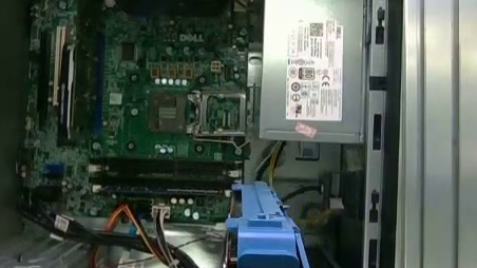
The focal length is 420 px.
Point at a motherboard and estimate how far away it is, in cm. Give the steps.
Pixel: (138, 117)
Edges: (28, 99), (251, 118)
Apparent size = sqrt((251 - 28)**2 + (118 - 99)**2) = 224 px
Actual size ~ 24.7 cm
Depth = focal length * actual size / apparent size = 420 * 24.7 / 224 = 46.3 cm
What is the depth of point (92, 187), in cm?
45.5
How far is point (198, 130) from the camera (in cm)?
45.3
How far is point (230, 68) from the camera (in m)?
0.459
